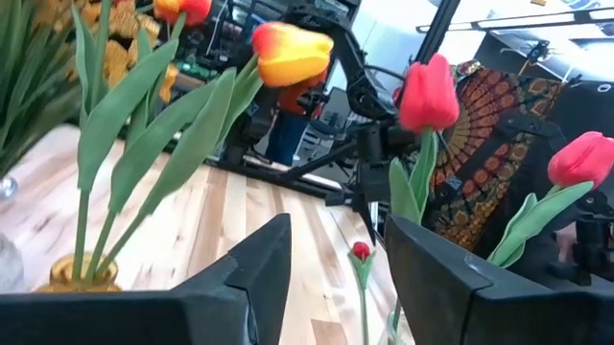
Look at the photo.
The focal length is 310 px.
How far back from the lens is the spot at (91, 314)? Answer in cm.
4
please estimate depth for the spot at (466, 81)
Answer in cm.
272
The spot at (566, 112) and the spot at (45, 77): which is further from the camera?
spot at (566, 112)
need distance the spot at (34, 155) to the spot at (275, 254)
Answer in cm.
62
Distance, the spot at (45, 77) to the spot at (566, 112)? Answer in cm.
261
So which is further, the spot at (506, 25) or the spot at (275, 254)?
spot at (506, 25)
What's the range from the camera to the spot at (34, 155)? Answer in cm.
51
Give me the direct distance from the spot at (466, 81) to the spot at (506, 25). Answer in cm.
111
